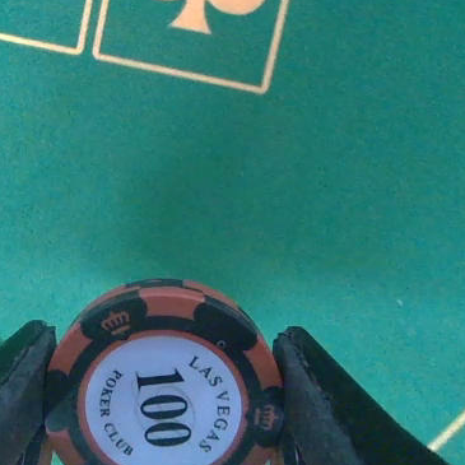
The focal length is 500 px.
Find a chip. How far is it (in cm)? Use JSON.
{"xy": [166, 393], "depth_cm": 7.7}
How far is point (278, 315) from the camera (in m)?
0.128
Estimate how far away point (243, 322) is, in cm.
7.7
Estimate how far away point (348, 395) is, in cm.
6.3
